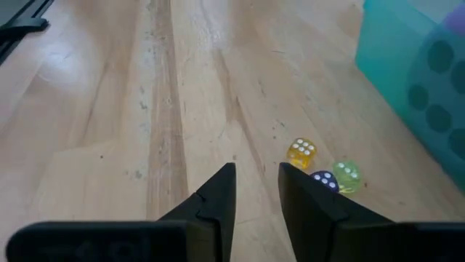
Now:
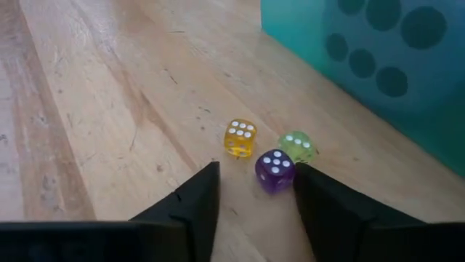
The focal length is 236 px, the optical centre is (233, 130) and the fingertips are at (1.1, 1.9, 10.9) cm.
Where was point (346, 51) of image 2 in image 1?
[427, 103]
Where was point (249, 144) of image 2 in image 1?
[306, 160]
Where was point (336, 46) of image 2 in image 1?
[418, 96]
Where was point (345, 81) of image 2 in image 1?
[420, 130]
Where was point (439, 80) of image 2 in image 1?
out of view
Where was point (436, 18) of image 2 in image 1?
out of view
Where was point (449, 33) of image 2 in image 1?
out of view
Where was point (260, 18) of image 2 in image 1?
[355, 52]
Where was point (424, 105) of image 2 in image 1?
out of view
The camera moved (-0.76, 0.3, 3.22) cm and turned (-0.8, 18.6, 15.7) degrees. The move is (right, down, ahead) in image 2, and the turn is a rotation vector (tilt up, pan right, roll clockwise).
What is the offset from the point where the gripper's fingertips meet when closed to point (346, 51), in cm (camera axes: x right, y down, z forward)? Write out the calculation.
Match in image 1: (427, 103)
Lens distortion: small
With the camera's turn undone = (427, 103) rotated by (0.8, -18.6, -15.7) degrees = (312, 71)
Shift in x = 312 - 346 = -34 px
Pixels from centre = 312 - 233 = 79 px
Depth = (focal length * move right - pixels from centre * move ahead) / shift = (236 * (-0.76) - 79 * 3.22) / (-34) = (-179.36 - 254.38) / (-34) = -433.74 / (-34) = 12.8 cm
Right of the camera = (x - centre x) * depth / focal length = (346 - 233) * 12.8 / 236 = 6.1 cm
Down from the camera = (y - centre y) * depth / focal length = (51 - 130) * 12.8 / 236 = -4.3 cm
From the fingertips = (right, down, depth) - fingertips = (6.1, -4.3, 12.8) - (1.1, 1.9, 10.9) = (5.0, -6.2, 1.9) cm
Between the fingers? no
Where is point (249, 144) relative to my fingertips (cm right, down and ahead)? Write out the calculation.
Match in image 1: (306, 160)
Lens distortion: small
With the camera's turn undone = (306, 160) rotated by (0.8, -18.6, -15.7) degrees = (233, 146)
Shift in x = 233 - 249 = -16 px
Pixels from centre = 233 - 233 = 0 px
Depth = (focal length * move right - pixels from centre * move ahead) / shift = (236 * (-0.76) - 0 * 3.22) / (-16) = (-179.36 - 0) / (-16) = -179.36 / (-16) = 11.2 cm
Right of the camera = (x - centre x) * depth / focal length = (249 - 233) * 11.2 / 236 = 0.8 cm
Down from the camera = (y - centre y) * depth / focal length = (144 - 130) * 11.2 / 236 = 0.7 cm
From the fingertips = (right, down, depth) - fingertips = (0.8, 0.7, 11.2) - (1.1, 1.9, 10.9) = (-0.3, -1.2, 0.3) cm
Between the fingers? maybe
